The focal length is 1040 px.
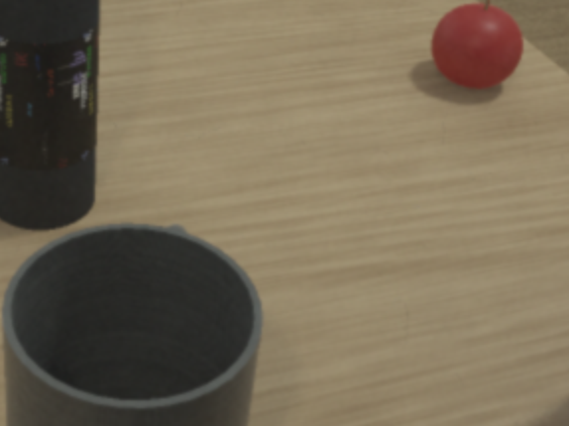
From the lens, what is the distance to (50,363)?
423 millimetres

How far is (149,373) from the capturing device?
1.480ft

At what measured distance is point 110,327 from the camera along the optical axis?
0.43m

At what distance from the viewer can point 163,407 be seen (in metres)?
0.34

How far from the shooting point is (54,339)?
0.42m

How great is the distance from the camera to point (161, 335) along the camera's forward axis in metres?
0.44

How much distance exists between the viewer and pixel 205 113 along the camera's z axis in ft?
2.17

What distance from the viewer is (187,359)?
43.9 cm

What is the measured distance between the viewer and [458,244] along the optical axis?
0.59m
